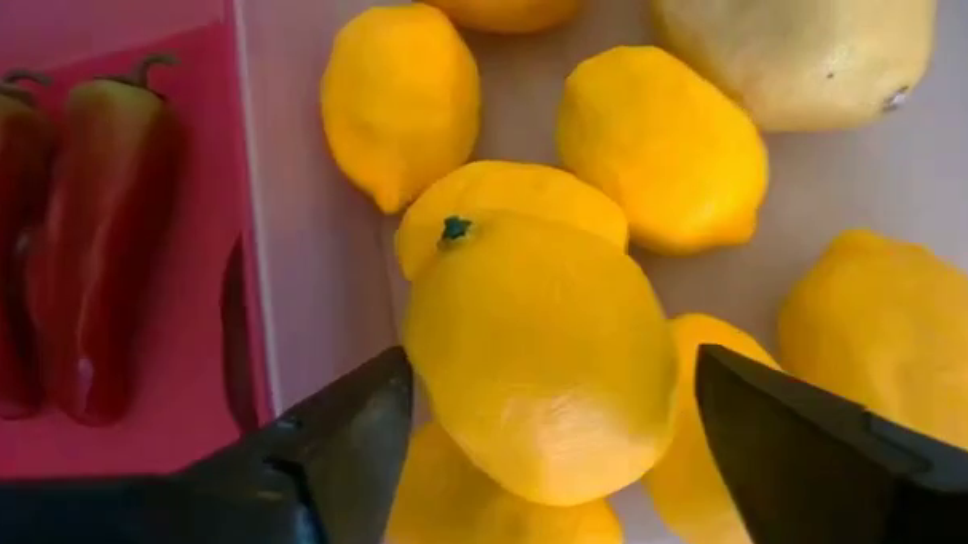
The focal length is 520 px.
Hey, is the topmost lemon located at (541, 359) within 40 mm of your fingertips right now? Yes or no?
yes

